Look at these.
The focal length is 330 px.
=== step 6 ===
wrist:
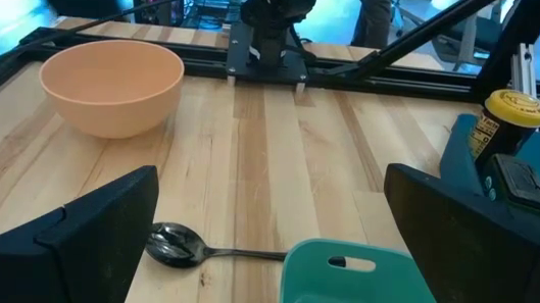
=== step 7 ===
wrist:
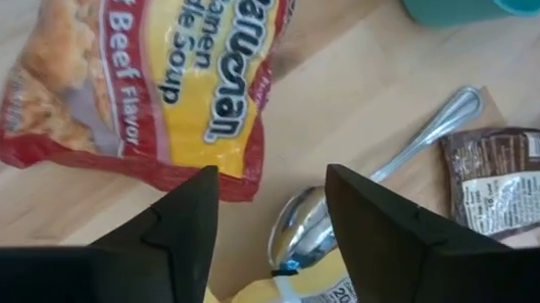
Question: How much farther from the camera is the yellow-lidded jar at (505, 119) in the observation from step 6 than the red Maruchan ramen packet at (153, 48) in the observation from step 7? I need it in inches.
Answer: 7.4 inches

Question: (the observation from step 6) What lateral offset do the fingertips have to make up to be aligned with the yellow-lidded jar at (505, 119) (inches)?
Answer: right: 9.3 inches

